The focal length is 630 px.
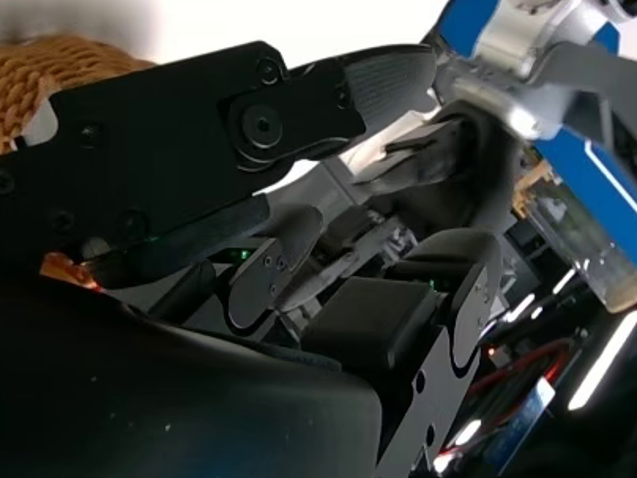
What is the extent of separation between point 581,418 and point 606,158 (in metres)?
3.78

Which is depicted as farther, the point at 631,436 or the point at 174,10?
the point at 631,436

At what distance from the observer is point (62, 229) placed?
0.07m

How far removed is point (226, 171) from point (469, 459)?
5048mm

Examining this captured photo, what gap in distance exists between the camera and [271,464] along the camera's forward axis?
71 millimetres

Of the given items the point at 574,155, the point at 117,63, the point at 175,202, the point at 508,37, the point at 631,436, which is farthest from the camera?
the point at 631,436

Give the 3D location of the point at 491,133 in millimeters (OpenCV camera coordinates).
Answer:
(104, -64, 366)

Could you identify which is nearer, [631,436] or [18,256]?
[18,256]

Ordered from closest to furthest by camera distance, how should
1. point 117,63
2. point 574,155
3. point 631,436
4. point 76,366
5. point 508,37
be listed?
point 76,366
point 117,63
point 508,37
point 574,155
point 631,436

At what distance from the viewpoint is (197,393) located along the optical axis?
6.5 centimetres

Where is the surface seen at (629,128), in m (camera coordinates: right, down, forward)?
(0.150, -0.053, 0.285)

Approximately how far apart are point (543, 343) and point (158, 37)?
5.40 m

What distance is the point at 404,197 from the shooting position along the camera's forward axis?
389 millimetres

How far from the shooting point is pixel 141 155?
8.1 cm

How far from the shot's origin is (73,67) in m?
0.26

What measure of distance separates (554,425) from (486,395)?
70.3 centimetres

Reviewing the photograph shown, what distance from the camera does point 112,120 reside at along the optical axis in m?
0.08

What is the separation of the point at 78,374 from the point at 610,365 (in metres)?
5.16

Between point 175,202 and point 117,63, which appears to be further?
point 117,63

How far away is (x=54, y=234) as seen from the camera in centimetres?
7.5

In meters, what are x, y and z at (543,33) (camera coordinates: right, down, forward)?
(0.130, -0.119, 0.347)

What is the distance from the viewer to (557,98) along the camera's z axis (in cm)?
34.3

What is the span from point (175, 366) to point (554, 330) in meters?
5.72
